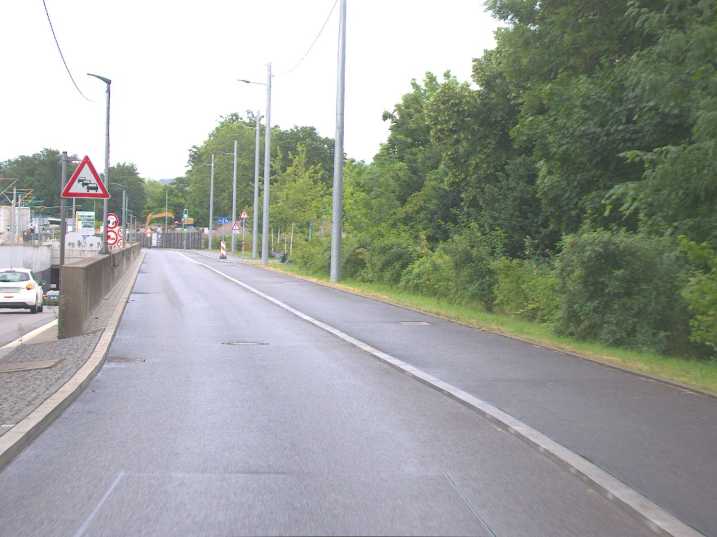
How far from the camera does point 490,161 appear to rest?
4936 cm

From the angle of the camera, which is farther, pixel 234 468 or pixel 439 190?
pixel 439 190

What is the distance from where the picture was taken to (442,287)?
42.1 m

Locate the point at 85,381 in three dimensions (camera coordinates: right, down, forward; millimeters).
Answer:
(-2914, 1202, 16371)

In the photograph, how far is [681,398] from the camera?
49.7 ft

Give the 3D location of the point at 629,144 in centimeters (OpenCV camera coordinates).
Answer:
(486, -222, 2754)

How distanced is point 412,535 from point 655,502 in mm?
1618

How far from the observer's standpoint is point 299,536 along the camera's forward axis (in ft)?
26.9

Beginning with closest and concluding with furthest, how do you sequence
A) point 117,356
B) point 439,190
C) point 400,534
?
point 400,534 < point 117,356 < point 439,190

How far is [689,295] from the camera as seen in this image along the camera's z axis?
22573 millimetres

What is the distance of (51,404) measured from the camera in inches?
548

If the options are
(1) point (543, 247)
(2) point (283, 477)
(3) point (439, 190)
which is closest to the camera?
(2) point (283, 477)

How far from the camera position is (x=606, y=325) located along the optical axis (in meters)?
22.8

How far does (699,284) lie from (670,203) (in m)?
3.27

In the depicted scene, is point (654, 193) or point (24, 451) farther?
point (654, 193)

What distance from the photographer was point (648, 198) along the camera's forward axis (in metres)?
25.5

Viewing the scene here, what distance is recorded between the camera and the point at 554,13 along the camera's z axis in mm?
34577

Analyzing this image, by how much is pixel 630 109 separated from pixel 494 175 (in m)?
21.5

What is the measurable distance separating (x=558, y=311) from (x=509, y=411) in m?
14.8

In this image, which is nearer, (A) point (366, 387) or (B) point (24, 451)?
(B) point (24, 451)

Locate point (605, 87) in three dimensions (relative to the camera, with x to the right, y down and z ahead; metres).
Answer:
(5.31, -3.88, 33.01)

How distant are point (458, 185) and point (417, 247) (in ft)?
27.3

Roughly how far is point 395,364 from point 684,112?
9514 millimetres
